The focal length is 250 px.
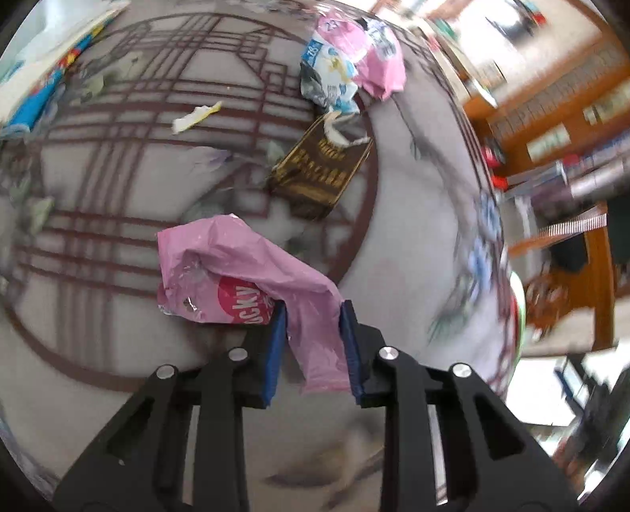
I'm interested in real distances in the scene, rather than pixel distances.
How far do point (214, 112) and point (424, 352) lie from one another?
0.27 m

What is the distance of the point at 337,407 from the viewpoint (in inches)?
5.90

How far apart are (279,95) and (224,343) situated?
0.21m

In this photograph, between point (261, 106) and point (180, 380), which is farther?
point (261, 106)

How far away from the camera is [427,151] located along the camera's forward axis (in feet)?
0.80

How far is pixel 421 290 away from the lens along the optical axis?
0.20 meters

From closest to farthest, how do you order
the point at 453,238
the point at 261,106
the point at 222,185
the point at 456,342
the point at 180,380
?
the point at 180,380 → the point at 222,185 → the point at 261,106 → the point at 456,342 → the point at 453,238

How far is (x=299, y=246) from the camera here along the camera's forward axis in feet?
0.54

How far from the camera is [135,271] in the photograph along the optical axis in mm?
123

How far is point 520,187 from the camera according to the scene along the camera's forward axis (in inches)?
57.18

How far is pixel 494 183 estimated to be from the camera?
62.06 inches

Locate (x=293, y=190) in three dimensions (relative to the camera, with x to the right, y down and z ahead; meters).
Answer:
(-0.014, -0.043, 0.159)

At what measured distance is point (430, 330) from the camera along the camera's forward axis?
0.19 m

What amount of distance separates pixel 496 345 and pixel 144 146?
1.351ft

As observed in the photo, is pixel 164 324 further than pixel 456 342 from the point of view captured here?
No

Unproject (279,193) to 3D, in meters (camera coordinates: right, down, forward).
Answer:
(-0.025, -0.044, 0.168)

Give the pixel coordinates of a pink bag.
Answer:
(237,275)

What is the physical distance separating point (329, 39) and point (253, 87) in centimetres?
9.4
